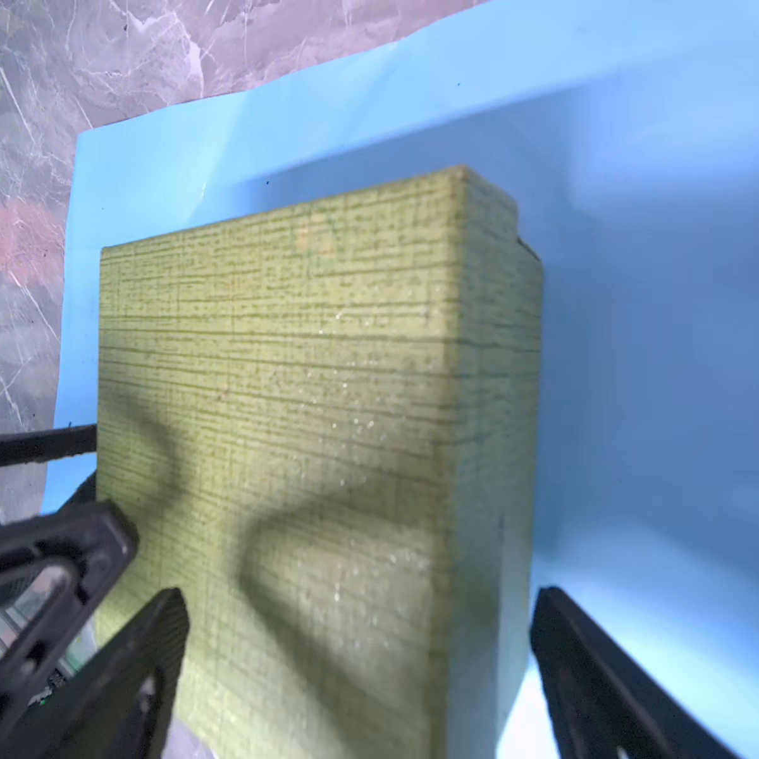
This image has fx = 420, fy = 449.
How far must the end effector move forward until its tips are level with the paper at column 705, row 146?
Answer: 6.2 cm
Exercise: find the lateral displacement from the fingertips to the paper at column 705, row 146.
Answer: Right: 9.3 cm
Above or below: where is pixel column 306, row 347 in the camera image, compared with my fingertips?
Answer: Above
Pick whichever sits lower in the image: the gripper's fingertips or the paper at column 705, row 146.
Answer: The gripper's fingertips
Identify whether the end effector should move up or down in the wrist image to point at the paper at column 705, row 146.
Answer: Up
